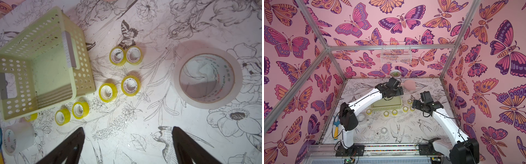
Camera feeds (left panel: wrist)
Is the tape at (131, 85) within 2 in of the gripper's line of approach? Reply YES or NO.
YES
What forward advance puts the fingertips level with the tape at (131, 85)? Round it. Reply in plain English.
6 in ahead.
